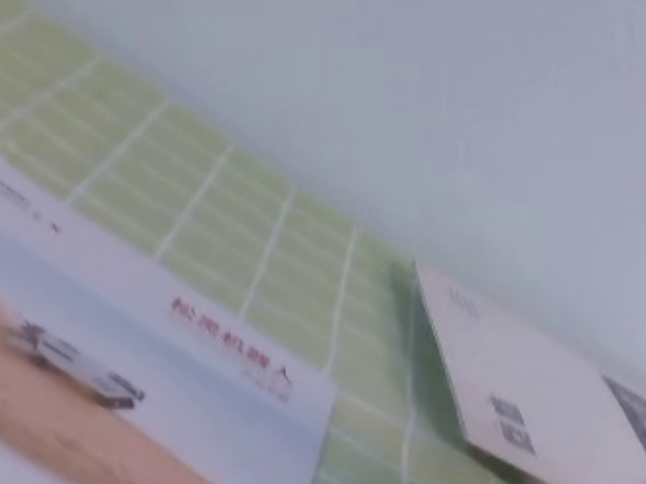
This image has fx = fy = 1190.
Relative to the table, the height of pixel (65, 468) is 0 centimeters.
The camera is 23 centimeters above the table.
